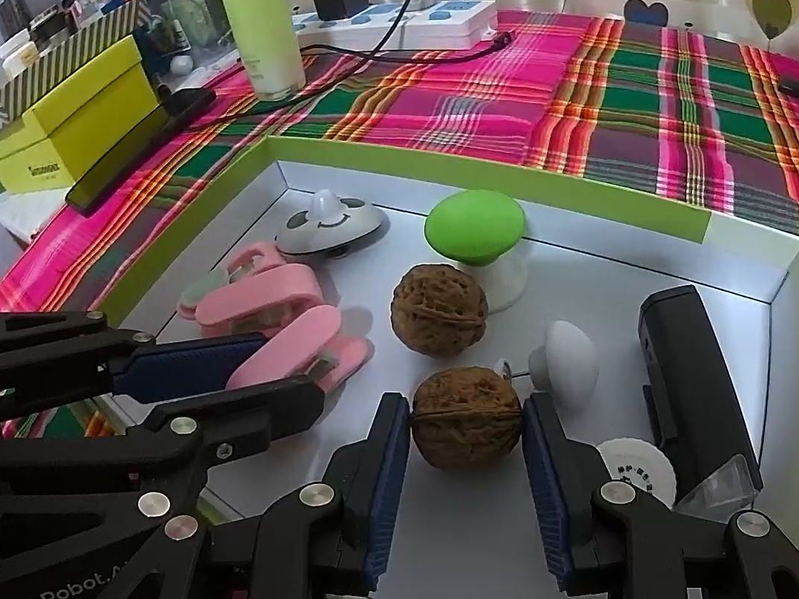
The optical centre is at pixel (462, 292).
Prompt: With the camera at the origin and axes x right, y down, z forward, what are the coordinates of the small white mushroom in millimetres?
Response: (29, 19, 119)

